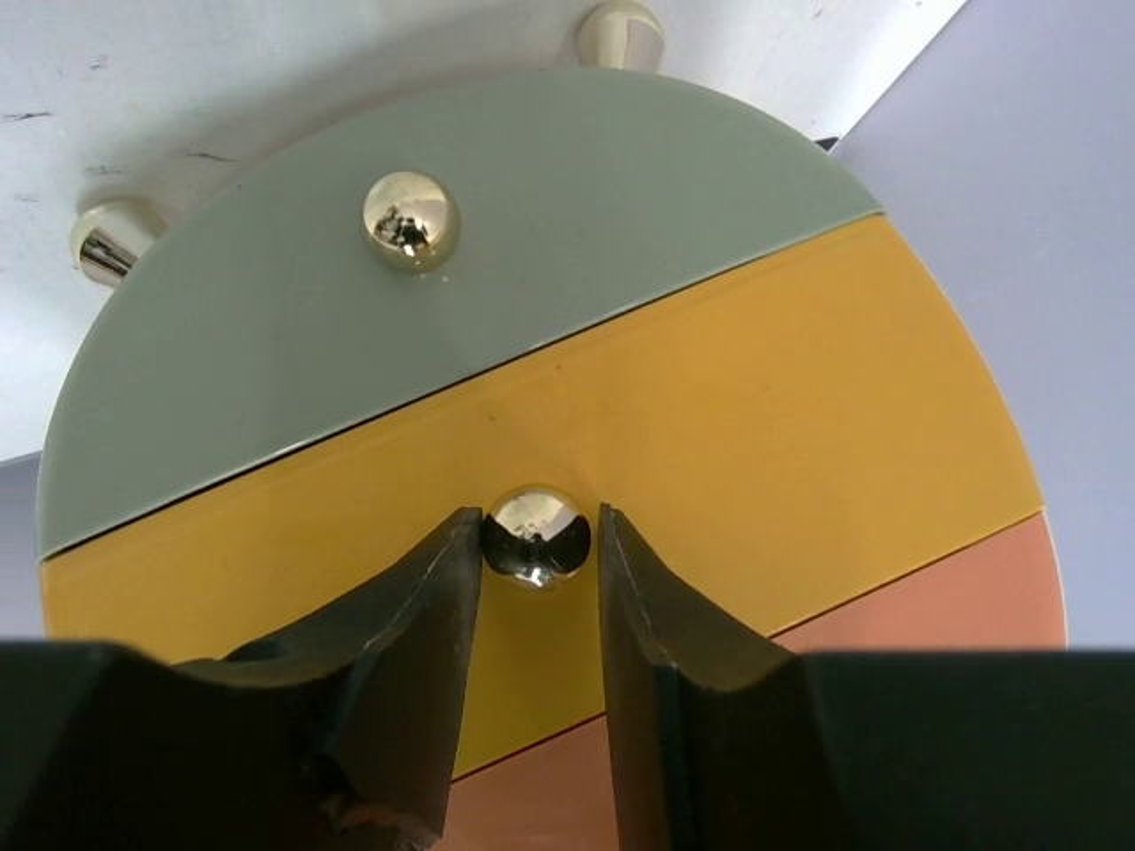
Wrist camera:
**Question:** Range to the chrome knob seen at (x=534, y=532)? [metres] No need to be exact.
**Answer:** Maybe 0.13 m.

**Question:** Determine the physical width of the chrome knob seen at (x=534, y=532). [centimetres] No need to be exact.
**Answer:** The chrome knob seen at (x=534, y=532): about 2 cm.

